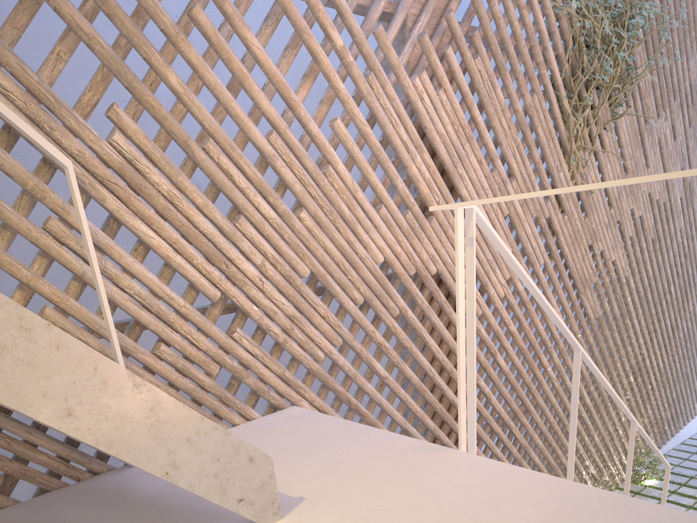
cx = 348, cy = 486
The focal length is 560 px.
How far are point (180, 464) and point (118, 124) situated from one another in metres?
0.84

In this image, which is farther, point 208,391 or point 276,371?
point 276,371

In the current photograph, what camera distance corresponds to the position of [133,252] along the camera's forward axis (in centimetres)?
131

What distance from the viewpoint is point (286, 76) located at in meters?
3.06

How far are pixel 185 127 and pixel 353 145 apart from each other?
1649 mm

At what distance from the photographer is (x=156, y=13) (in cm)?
118

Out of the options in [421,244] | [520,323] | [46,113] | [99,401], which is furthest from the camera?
[520,323]

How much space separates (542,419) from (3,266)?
262 centimetres

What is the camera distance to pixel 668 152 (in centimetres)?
334

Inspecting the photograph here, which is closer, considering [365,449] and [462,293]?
[462,293]

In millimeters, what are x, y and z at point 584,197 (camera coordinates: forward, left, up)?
(2711, -1142, 1401)

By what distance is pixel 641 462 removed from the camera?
4.10m

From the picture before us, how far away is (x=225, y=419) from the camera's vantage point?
5.01ft

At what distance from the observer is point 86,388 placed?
2.33 ft

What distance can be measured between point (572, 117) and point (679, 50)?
4.82ft

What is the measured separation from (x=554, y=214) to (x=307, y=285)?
153cm

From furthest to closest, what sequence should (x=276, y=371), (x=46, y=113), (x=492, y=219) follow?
(x=492, y=219) → (x=276, y=371) → (x=46, y=113)

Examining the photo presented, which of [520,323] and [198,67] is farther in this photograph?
[520,323]

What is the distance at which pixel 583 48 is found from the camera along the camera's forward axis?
233 centimetres

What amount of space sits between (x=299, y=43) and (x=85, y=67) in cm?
157

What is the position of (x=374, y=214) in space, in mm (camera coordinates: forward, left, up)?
(1743, -82, 848)

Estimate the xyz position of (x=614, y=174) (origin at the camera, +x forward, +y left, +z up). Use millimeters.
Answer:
(2892, -1373, 1611)

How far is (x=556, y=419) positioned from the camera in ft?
10.4
